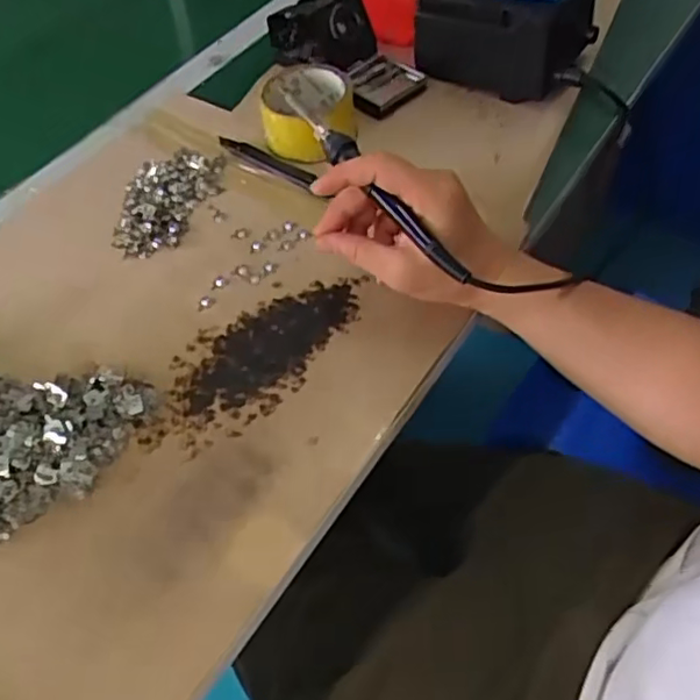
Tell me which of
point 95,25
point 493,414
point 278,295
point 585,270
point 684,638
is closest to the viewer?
point 684,638

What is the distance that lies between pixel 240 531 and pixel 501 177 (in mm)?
391

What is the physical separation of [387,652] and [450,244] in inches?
11.90

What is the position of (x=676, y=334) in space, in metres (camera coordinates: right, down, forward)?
(0.226, -0.011, 0.482)

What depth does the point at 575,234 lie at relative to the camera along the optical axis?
1.39m

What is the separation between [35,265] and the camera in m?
0.58

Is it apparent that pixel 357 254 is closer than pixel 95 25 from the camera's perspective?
Yes

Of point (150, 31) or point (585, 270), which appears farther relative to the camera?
point (585, 270)

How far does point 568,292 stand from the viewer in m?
0.48

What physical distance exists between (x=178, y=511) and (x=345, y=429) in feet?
0.40

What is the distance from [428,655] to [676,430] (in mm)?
242

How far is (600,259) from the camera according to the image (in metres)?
1.48

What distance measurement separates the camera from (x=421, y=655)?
512 millimetres

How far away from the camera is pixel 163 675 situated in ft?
1.28

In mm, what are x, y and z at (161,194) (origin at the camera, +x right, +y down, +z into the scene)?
(-169, -139, 620)

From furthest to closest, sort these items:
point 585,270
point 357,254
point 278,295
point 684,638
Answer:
point 585,270 > point 278,295 > point 357,254 > point 684,638

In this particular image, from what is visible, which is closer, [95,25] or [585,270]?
[95,25]

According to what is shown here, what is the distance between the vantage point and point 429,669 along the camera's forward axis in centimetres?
50.6

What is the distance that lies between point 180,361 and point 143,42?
80.8 centimetres

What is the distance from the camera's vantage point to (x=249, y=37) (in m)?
0.77

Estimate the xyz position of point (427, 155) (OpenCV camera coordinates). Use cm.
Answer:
(7.0, -17.7, 63.0)

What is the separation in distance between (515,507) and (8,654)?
1.318 feet

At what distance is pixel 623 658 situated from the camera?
0.43m
